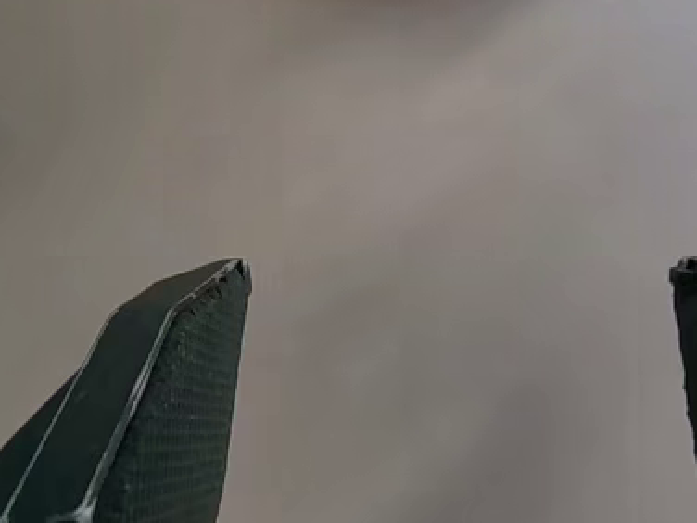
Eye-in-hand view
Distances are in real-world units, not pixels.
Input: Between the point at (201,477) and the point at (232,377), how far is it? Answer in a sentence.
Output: The distance is about 1.9 cm.
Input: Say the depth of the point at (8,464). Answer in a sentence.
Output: I'd estimate 6.3 cm.
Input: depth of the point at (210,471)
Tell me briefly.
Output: 8.5 cm from the camera.
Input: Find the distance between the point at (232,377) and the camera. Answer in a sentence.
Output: The depth is 9.7 cm.
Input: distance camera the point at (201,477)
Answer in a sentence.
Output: I'd estimate 8.1 cm.
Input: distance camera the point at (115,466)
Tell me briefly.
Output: Depth: 6.2 cm.
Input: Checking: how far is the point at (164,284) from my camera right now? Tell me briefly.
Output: Approximately 8.7 cm.
